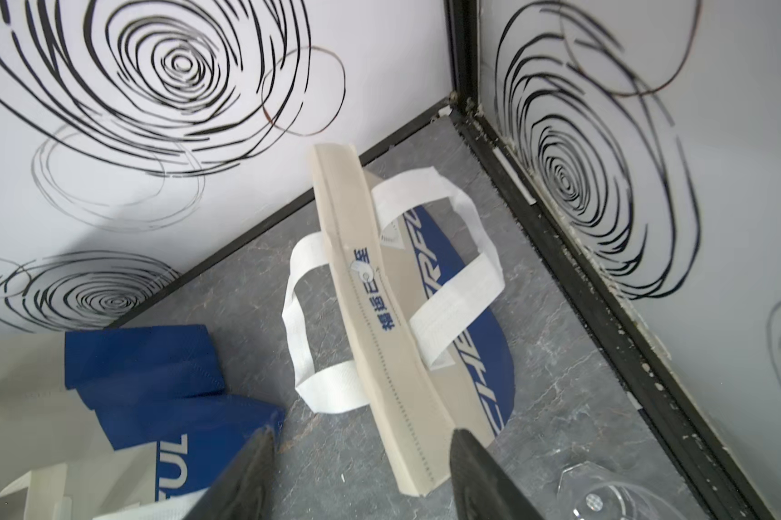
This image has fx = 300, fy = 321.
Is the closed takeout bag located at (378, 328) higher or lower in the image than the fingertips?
higher
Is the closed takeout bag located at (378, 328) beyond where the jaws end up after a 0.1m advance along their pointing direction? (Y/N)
N
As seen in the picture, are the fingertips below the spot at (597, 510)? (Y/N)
N
